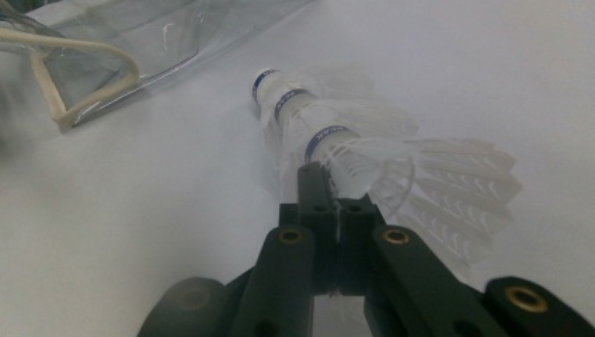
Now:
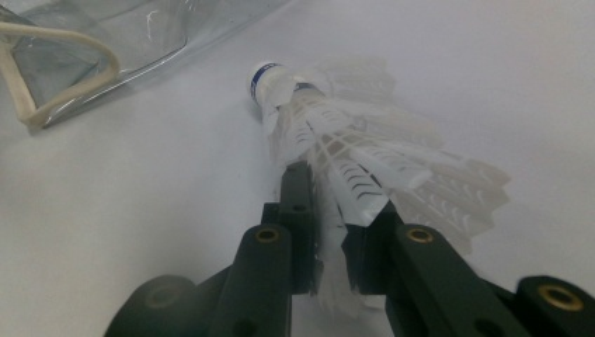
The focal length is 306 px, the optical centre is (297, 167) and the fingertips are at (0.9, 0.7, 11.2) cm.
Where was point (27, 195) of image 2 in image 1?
[59, 184]
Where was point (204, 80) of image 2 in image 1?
[212, 85]
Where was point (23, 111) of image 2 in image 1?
[55, 112]
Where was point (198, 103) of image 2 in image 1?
[207, 105]
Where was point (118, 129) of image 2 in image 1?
[137, 128]
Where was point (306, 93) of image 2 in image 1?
[301, 97]
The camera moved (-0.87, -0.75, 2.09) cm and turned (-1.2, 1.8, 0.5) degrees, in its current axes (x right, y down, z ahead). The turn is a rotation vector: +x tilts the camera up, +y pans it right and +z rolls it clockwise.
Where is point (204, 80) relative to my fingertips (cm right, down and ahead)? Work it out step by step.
Match in image 1: (212, 85)
Lens distortion: small
Without the rotation = (212, 85) rotated by (1.2, -1.8, -0.5) degrees = (200, 78)
Disparity in x = 200 - 204 = -4 px, too small to triangulate
Depth ≈ 20.2 cm
Right of the camera = (x - centre x) × depth / focal length = (204 - 297) × 20.2 / 306 = -6.1 cm
Down from the camera = (y - centre y) × depth / focal length = (80 - 167) × 20.2 / 306 = -5.7 cm
From the fingertips = (right, down, depth) - fingertips = (-6.1, -5.7, 20.2) - (0.9, 0.7, 11.2) = (-7.0, -6.4, 9.0) cm
Would closing now pinch that exact spot? no
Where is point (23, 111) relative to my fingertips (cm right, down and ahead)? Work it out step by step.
Match in image 1: (55, 112)
Lens distortion: small
Without the rotation = (55, 112) rotated by (1.2, -1.8, -0.5) degrees = (37, 106)
Disparity in x = 37 - 23 = 14 px
Pixels from centre = 37 - 297 = -260 px
Depth = (focal length × move right - pixels from centre × move ahead) / disparity = (306 × (-0.87) - (-260) × 2.09) / 14 = (-266.22 - (-543.4)) / 14 = 277.18 / 14 = 19.8 cm
Right of the camera ≈ -17.9 cm
Down from the camera ≈ -3.7 cm
From the fingertips = (right, down, depth) - fingertips = (-17.9, -3.7, 19.8) - (0.9, 0.7, 11.2) = (-18.8, -4.4, 8.6) cm
Would closing now pinch that exact spot? no
